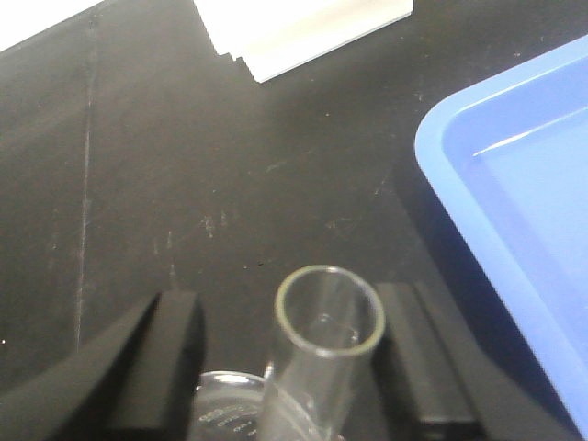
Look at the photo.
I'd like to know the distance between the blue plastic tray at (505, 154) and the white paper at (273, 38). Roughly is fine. 16 centimetres
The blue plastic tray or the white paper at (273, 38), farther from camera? the white paper
